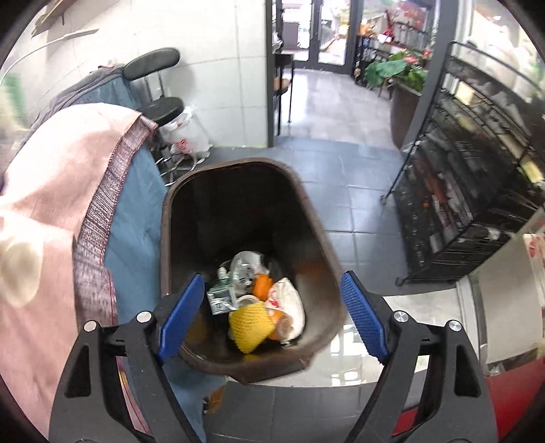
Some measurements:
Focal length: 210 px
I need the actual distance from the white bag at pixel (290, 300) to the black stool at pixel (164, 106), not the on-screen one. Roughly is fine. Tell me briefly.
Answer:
Close to 93 cm.
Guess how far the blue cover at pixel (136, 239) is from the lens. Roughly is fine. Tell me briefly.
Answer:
Somewhere near 22 cm.
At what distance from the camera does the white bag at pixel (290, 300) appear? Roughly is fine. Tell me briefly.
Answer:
41 cm, roughly.
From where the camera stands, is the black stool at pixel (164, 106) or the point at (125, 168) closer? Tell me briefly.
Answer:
Looks like the point at (125, 168).
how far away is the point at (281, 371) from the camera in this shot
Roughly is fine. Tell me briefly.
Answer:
Around 17 cm.
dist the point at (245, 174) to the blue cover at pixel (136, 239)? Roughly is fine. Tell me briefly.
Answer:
Somewhere around 21 cm.
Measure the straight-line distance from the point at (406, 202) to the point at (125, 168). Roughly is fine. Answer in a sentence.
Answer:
It's about 101 cm.
